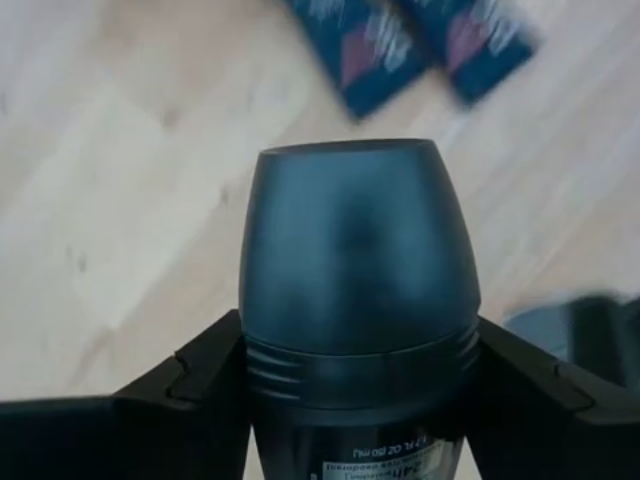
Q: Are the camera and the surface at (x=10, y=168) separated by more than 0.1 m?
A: Yes.
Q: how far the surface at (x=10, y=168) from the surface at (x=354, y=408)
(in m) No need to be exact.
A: 0.26 m.
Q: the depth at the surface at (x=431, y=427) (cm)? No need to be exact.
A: 7 cm.
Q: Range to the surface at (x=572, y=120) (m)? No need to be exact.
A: 0.21 m.
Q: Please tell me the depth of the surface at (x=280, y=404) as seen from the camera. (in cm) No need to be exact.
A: 7 cm.
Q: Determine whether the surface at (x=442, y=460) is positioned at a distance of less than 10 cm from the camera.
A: Yes.
